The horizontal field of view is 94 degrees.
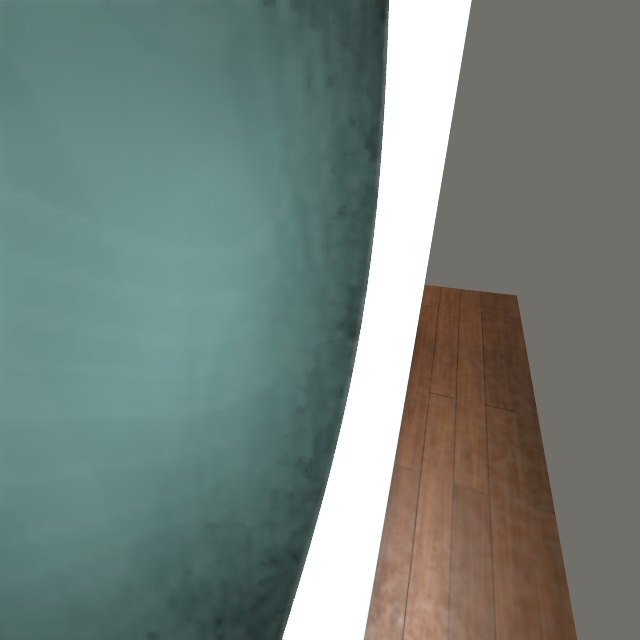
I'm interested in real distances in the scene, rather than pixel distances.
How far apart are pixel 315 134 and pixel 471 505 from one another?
1.539m

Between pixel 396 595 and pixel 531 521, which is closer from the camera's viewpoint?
pixel 396 595

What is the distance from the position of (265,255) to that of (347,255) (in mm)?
132

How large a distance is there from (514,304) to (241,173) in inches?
95.87

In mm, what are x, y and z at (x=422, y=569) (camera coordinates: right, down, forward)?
(385, 937, 1112)

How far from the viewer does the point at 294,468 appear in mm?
201

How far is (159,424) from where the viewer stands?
0.083m

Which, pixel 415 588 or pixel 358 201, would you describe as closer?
pixel 358 201

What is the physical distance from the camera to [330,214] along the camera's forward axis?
7.42 inches

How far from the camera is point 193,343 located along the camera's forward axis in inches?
3.57

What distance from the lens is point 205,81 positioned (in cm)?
7.9

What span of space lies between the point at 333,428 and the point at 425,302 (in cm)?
207.0

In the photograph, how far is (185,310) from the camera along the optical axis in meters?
0.085

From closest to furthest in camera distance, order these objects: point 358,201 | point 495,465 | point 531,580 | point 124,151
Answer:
point 124,151 → point 358,201 → point 531,580 → point 495,465

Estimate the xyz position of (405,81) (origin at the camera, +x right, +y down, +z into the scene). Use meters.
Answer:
(0.006, -0.017, 0.021)

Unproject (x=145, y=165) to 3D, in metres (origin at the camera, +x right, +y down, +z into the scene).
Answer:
(-0.040, -0.035, 0.067)

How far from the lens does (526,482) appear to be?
128.5cm

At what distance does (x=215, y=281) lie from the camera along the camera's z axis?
0.314 feet

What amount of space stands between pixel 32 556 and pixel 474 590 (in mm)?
1487

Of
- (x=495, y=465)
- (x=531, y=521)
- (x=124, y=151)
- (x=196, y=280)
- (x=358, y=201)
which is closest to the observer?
(x=124, y=151)

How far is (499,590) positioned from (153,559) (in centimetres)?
147.7

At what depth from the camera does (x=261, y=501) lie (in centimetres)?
15.8
